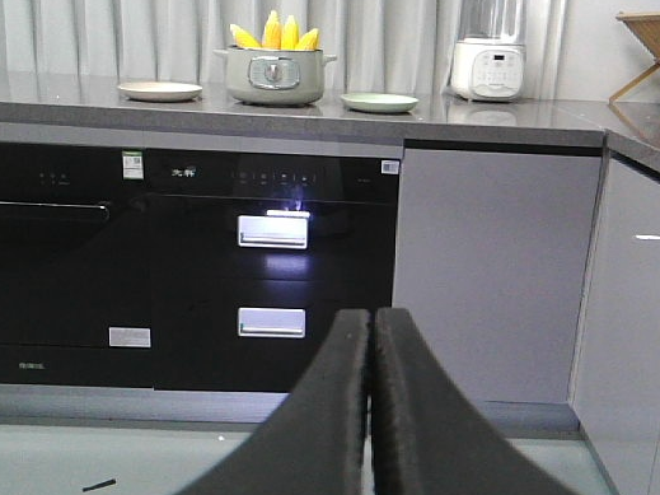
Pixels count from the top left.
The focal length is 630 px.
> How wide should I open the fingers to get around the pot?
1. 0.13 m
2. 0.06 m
1. 0.13 m
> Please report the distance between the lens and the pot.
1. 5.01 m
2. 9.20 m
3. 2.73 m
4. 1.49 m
4. 1.49 m
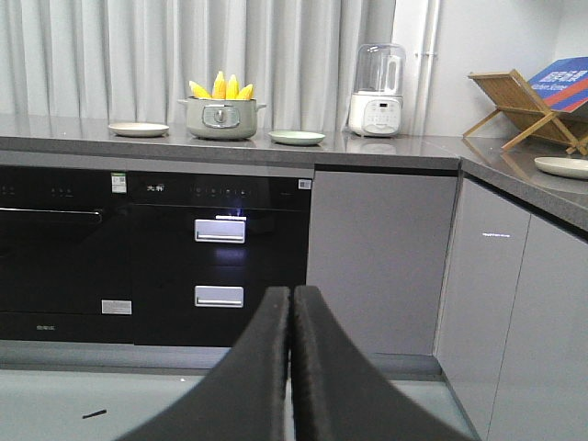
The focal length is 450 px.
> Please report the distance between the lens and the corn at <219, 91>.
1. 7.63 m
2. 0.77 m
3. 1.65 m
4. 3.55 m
3. 1.65 m
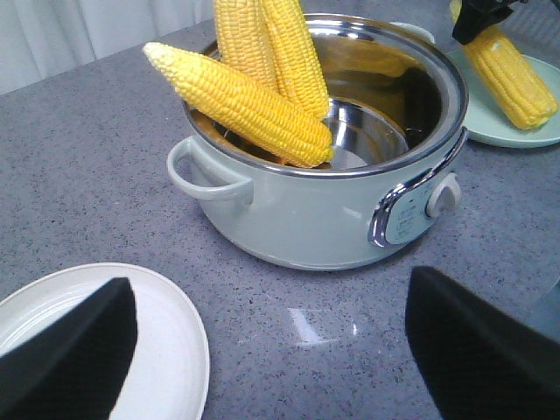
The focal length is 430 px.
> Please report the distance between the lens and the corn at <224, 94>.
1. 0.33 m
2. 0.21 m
1. 0.33 m
